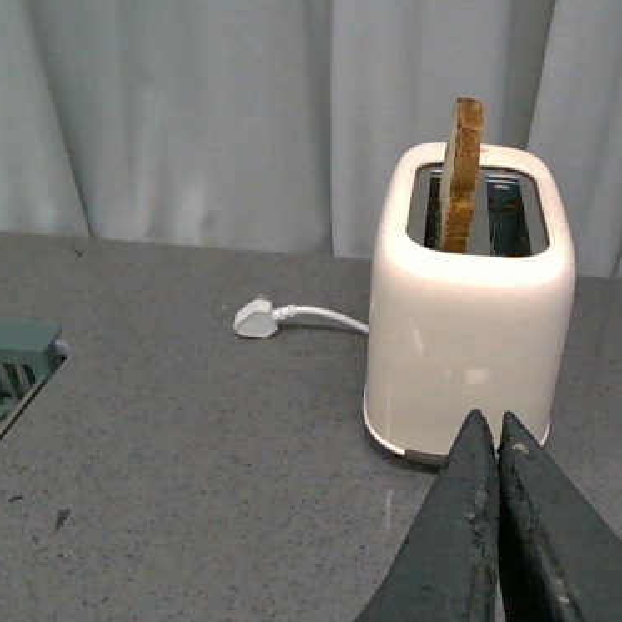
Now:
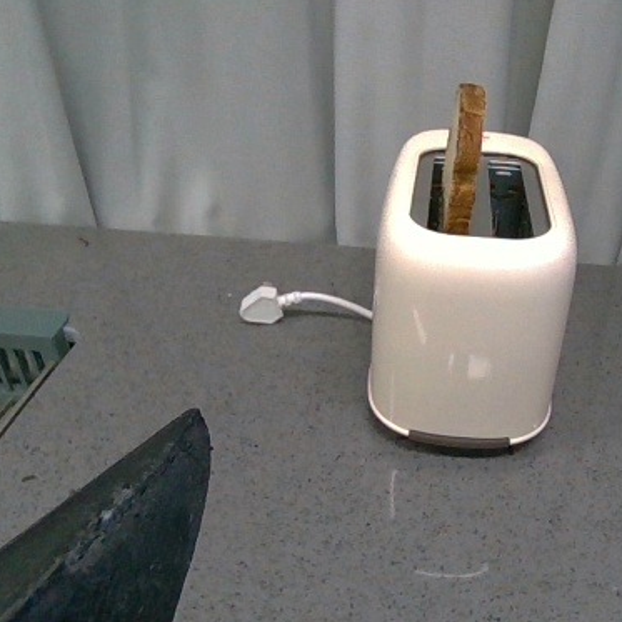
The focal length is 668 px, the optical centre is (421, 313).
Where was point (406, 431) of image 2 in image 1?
[401, 450]
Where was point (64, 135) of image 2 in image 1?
[57, 145]
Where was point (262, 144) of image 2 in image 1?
[258, 154]
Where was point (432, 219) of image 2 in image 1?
[429, 234]
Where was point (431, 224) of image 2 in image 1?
[427, 239]
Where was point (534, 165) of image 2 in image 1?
[532, 180]
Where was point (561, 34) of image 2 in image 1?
[560, 45]
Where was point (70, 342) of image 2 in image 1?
[62, 356]
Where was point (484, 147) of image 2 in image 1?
[481, 161]
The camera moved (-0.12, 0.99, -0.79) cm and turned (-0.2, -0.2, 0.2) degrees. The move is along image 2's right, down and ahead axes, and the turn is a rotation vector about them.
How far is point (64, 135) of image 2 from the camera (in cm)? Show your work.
Match in image 1: (57, 145)
Lens distortion: small
Corrected for the turn = (57, 145) rotated by (0.2, 0.2, -0.2) degrees = (59, 144)
Parallax in y = 144 - 135 = 9 px, too small to triangulate
Estimated depth ≈ 68.8 cm
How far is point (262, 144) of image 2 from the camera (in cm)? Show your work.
Match in image 1: (258, 154)
Lens distortion: small
Corrected for the turn = (258, 154) rotated by (0.2, 0.2, -0.2) degrees = (260, 152)
Parallax in y = 152 - 144 = 8 px, too small to triangulate
Estimated depth ≈ 68.7 cm
